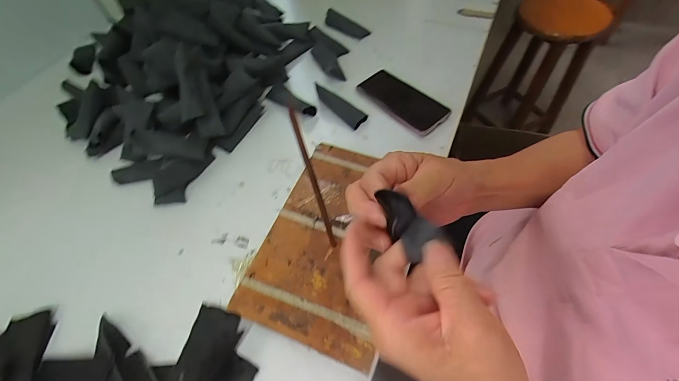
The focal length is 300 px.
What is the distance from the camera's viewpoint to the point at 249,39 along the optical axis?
1.803 feet

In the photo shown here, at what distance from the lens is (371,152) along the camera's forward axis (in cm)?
47.6

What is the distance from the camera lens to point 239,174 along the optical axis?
0.478 meters

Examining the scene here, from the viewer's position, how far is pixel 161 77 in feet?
1.586

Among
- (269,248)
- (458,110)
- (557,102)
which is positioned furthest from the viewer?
(557,102)

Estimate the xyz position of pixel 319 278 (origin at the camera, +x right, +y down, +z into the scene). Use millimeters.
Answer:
(-24, 107, 372)

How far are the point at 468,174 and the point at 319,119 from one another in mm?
321

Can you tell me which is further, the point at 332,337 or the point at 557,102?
the point at 557,102

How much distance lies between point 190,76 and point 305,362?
16.86 inches

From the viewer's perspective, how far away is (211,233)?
428mm

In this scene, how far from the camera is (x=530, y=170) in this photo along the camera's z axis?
11.77 inches

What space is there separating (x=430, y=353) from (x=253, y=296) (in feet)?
0.851

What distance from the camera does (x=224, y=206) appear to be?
453 mm

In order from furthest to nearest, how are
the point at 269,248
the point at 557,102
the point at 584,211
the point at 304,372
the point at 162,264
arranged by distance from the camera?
the point at 557,102 > the point at 162,264 > the point at 269,248 > the point at 304,372 > the point at 584,211

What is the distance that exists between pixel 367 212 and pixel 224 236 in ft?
0.922

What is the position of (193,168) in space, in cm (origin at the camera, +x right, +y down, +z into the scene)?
(-22.0, -3.3, 45.5)

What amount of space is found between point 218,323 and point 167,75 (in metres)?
0.379

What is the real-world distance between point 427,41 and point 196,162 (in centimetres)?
49.8

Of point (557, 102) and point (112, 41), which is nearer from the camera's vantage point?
point (112, 41)

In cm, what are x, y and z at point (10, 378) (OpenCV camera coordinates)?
(-36.1, 20.6, 33.2)

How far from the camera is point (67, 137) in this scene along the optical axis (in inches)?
20.66

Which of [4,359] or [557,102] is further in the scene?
[557,102]

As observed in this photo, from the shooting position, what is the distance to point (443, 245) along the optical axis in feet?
0.605
